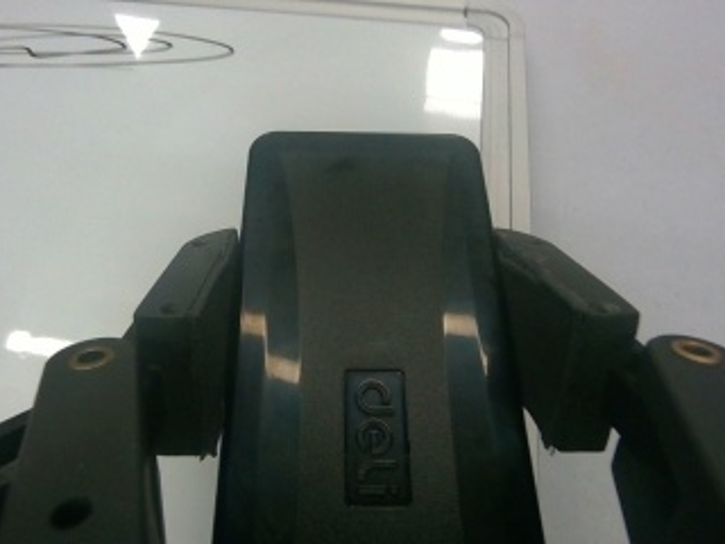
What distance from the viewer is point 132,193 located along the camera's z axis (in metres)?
0.18

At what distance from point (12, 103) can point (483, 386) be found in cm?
22.2

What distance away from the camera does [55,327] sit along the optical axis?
5.90 inches

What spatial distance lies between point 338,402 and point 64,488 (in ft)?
0.13

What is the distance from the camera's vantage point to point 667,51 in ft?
0.78

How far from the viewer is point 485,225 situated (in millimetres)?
96

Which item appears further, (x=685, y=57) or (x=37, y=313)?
(x=685, y=57)

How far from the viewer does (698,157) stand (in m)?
0.20

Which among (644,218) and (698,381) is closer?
(698,381)

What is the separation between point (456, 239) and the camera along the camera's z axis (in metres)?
0.09

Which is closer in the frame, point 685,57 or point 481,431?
point 481,431

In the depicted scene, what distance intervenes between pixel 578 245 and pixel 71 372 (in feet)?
0.54

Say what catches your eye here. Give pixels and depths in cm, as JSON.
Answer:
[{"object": "black eraser", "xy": [365, 295], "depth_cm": 8.6}]

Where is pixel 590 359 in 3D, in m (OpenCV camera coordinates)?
(0.033, 0.013, 0.074)

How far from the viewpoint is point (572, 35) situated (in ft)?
0.79

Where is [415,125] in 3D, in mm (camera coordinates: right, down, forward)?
(21, -59, 199)

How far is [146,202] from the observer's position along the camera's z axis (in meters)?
0.17

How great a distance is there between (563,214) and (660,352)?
124 mm
